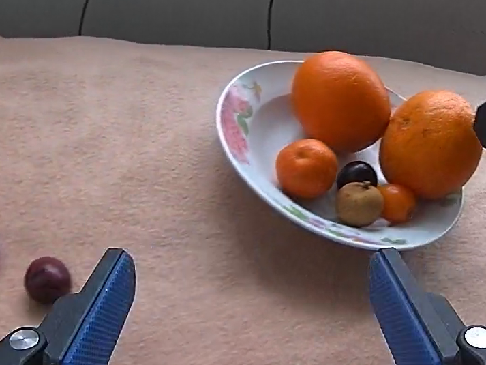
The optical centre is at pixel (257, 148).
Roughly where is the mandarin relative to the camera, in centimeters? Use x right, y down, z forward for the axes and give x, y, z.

3.2, 1.3, 24.3

